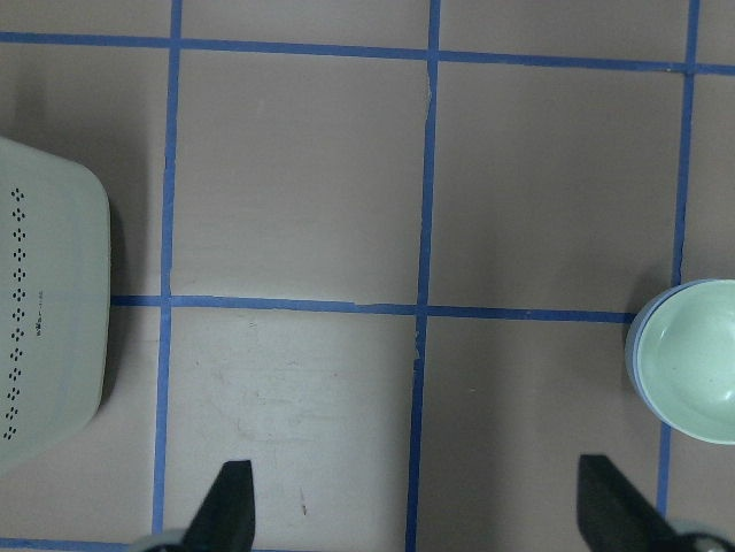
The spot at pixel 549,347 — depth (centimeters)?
Its depth is about 51 centimeters.
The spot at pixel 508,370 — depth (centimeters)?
Its depth is about 51 centimeters.
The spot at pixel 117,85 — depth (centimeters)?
Its depth is about 50 centimeters.
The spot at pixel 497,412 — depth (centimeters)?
Its depth is about 51 centimeters.
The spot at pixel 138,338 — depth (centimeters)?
Its depth is about 50 centimeters.
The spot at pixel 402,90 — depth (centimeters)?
Its depth is about 50 centimeters.
